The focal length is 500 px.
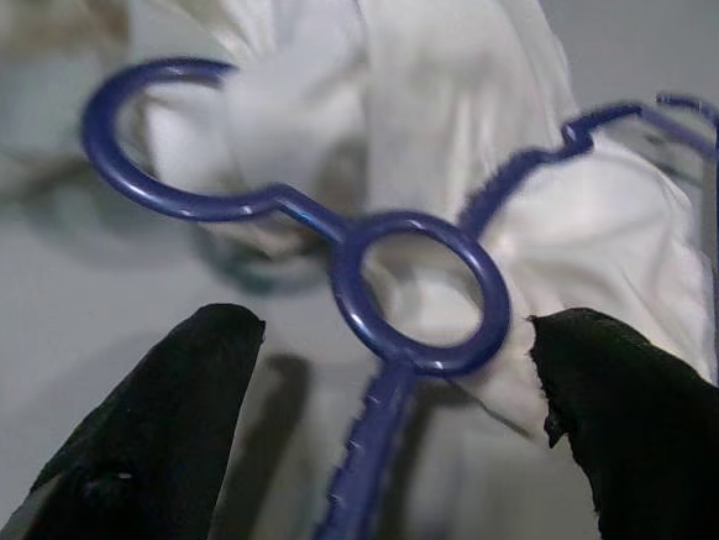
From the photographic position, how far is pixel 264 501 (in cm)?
10.6

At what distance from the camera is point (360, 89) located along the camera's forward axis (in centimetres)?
10.8

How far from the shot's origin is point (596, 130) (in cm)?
17.7

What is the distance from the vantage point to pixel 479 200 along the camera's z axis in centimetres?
12.9

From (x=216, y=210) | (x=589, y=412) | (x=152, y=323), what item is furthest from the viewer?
(x=152, y=323)

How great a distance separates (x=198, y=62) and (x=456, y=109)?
2.49 inches

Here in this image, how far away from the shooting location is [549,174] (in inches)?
5.80

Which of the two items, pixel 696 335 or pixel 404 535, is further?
pixel 696 335

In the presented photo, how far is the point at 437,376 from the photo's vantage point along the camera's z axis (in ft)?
0.317

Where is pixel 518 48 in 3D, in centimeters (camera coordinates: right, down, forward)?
(4.6, -6.4, 14.4)

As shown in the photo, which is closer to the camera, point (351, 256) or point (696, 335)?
point (351, 256)

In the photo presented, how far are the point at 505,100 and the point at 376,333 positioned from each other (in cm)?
8.4

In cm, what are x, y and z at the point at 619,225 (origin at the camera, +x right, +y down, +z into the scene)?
(7.6, -1.3, 14.4)

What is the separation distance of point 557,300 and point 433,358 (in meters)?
0.050

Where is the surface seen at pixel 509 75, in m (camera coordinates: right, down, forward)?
(0.042, -0.055, 0.141)

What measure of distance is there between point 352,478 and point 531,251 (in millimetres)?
79

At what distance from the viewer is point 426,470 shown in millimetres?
116

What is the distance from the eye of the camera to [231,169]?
0.368ft

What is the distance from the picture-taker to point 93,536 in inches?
2.13

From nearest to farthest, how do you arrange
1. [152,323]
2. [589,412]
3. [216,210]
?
[589,412] → [216,210] → [152,323]

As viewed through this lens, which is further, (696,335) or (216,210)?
(696,335)

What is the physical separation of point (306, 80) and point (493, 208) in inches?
2.21

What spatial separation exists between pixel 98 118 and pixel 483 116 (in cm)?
9.4
